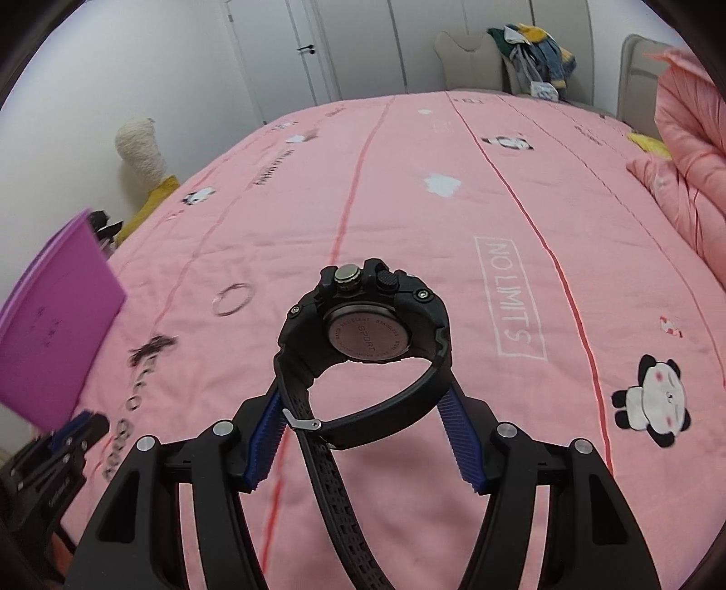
Between the spot at (350, 82) and the black sport watch at pixel (368, 327), the one that comes first in depth is the black sport watch at pixel (368, 327).
Between the spot at (548, 367) and the spot at (574, 143), the one that comes first in depth is the spot at (548, 367).
Between the spot at (474, 217) and the spot at (492, 534), the one that comes first in depth is the spot at (492, 534).
